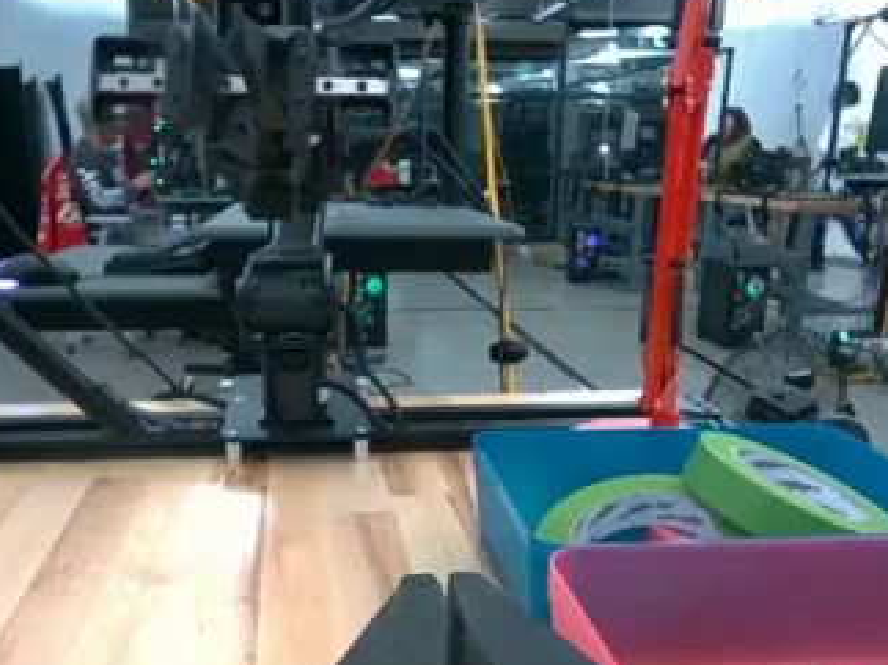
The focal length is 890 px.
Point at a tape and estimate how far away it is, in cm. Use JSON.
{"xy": [636, 504], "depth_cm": 54.3}
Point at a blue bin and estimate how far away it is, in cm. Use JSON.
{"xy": [540, 465], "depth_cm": 59.6}
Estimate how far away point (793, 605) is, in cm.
44.1
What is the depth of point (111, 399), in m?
0.749
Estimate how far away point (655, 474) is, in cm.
60.3
